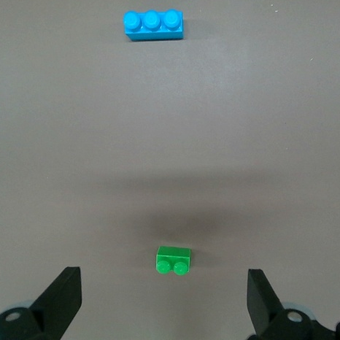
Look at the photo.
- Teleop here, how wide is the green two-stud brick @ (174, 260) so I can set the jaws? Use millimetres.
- 61 millimetres
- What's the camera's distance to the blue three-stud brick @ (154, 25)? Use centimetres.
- 44.8 centimetres
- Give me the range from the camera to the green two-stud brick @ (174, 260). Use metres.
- 0.517 metres
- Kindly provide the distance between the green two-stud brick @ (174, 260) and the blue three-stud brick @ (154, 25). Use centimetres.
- 40.4 centimetres
